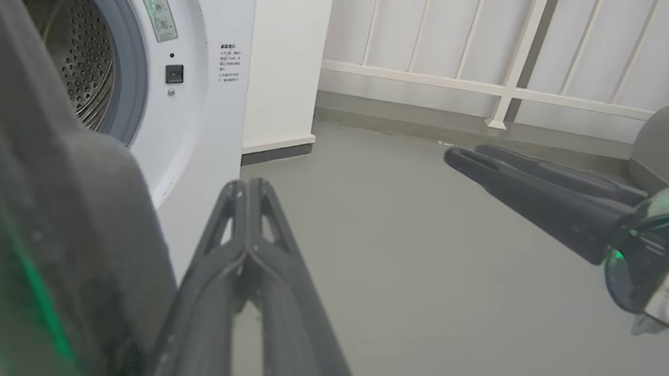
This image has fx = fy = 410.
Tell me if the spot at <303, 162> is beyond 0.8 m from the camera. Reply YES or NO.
YES
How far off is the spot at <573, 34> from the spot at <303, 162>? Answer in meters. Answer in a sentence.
I get 1.18 m.
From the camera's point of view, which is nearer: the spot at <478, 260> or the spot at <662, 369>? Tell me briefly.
The spot at <662, 369>.
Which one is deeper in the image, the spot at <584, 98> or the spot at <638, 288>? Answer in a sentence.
I think the spot at <584, 98>.
